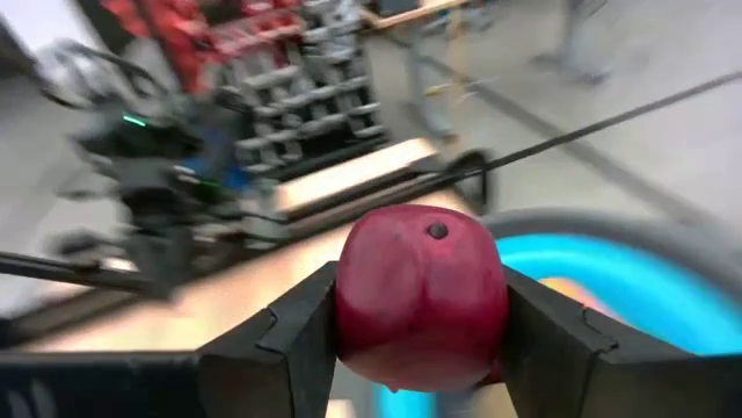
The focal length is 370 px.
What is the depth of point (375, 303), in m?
0.082
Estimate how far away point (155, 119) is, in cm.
41.0
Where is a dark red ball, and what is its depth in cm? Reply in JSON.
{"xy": [421, 288], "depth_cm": 7.9}
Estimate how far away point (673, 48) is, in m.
2.649
